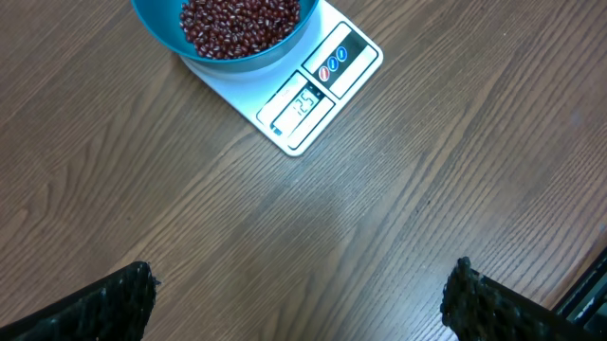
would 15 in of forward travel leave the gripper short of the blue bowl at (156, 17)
No
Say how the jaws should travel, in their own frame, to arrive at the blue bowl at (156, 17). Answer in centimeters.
Left by 13.1 cm, up by 7.6 cm and forward by 23.2 cm
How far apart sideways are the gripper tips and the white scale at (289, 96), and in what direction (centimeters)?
Left by 1.6 cm
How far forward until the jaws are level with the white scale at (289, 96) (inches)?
10.0 in
